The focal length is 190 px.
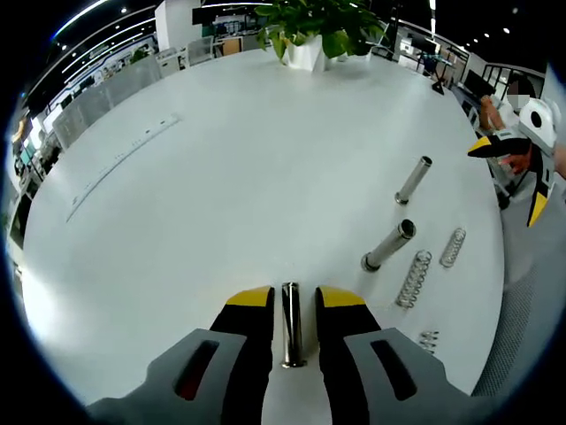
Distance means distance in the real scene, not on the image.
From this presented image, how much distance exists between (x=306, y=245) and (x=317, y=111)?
23.3cm

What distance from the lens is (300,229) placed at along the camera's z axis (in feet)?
0.504

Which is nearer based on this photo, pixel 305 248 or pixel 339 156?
pixel 305 248

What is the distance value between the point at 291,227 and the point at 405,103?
468 mm

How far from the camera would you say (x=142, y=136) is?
0.246 metres

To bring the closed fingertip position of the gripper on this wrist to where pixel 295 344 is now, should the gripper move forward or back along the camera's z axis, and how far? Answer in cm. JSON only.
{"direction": "back", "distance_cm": 1.9}

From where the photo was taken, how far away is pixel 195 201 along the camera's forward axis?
167 mm

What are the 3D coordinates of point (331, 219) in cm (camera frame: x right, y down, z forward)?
(3.6, 1.0, 16.0)

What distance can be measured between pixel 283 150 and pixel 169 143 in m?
0.175

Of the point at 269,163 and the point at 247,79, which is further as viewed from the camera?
the point at 247,79

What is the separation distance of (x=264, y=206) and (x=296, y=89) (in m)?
0.302

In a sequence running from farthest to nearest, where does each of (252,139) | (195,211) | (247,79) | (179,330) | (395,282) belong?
(247,79)
(252,139)
(195,211)
(395,282)
(179,330)

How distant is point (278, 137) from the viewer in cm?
22.8

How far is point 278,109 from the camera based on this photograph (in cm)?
27.7

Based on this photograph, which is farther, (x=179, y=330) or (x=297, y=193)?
(x=297, y=193)

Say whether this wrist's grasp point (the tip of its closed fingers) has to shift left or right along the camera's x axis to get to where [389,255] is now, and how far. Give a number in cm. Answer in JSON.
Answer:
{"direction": "right", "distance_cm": 6.3}

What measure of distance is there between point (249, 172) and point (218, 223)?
65mm

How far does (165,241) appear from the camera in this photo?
14.1cm

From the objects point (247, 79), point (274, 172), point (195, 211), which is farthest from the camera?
point (247, 79)

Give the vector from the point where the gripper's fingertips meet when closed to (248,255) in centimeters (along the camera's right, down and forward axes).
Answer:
(-3.5, -2.1, 2.4)

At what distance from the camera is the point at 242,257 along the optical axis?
13.8 centimetres

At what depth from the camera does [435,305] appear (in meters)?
0.110

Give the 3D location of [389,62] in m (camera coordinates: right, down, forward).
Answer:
(0.779, -1.132, 0.980)

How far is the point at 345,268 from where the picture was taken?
0.135 meters

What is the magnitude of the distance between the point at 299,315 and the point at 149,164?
256 mm

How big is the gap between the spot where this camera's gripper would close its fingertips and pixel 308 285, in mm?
15

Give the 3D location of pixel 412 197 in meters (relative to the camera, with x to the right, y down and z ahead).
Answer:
(0.137, -0.010, 0.178)
